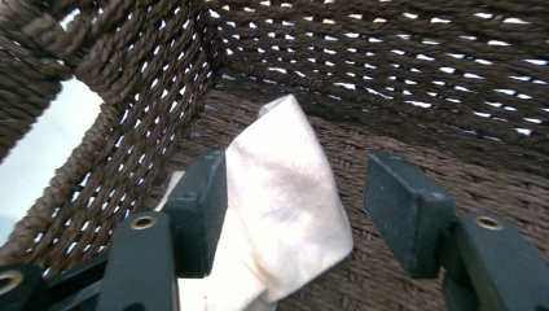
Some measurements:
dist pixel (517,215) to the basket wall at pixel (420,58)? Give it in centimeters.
10 cm
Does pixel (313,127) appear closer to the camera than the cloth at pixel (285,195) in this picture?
no
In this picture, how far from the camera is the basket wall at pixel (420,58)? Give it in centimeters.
15 cm
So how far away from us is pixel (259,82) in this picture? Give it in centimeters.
21 cm
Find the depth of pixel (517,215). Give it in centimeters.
15 cm
